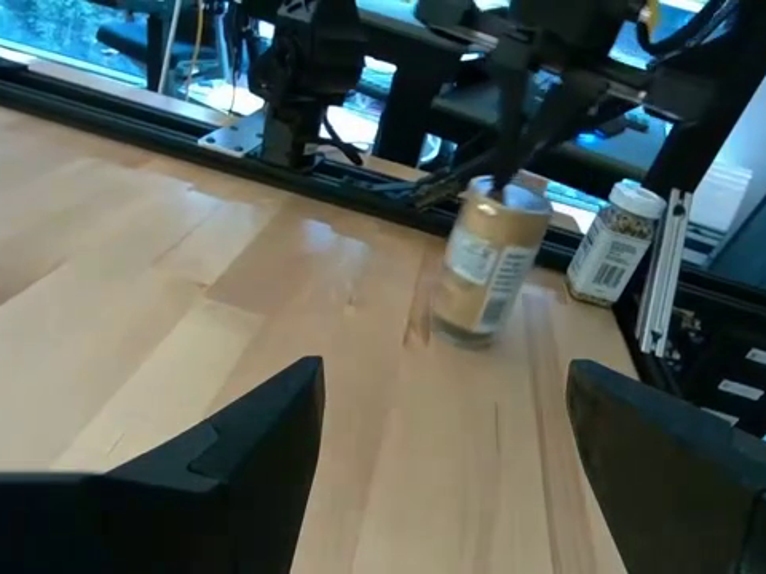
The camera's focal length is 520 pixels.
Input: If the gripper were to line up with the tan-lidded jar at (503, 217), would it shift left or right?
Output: Right
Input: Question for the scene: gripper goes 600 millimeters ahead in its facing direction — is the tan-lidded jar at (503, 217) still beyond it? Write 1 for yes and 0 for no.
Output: 0
